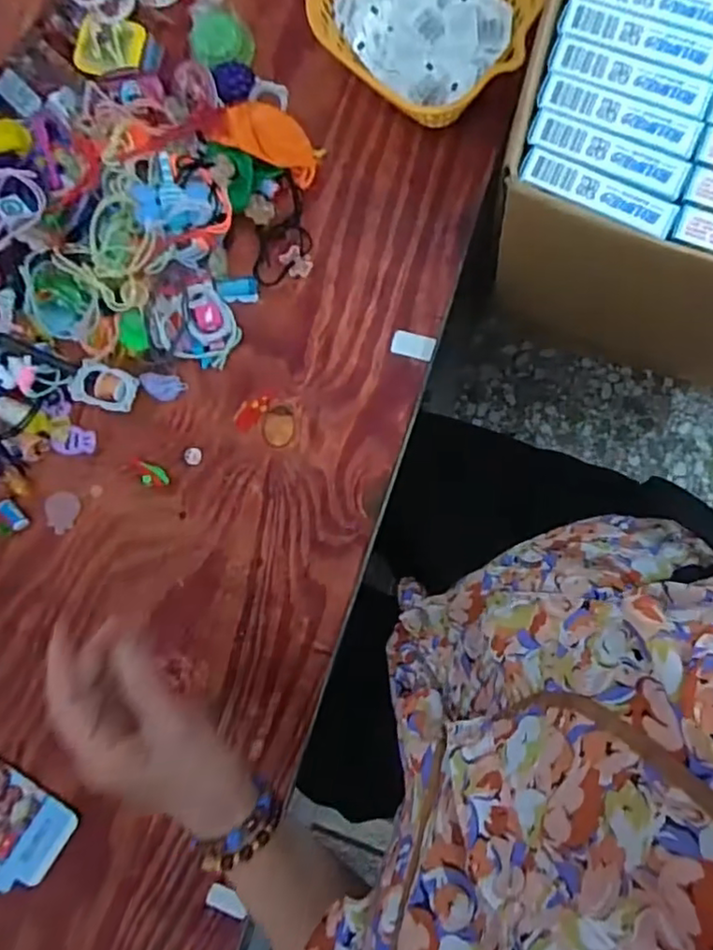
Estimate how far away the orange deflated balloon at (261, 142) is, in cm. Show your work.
Opposite edges: (215, 115), (318, 169)
True size: about 8.5 cm
Size in the image = sqrt((318 - 215)^2 + (169 - 115)^2) = 116 px
Focal length: about 630 px
Depth = focal length * true size / size in the image = 630 * 8.5 / 116 = 46.2 cm
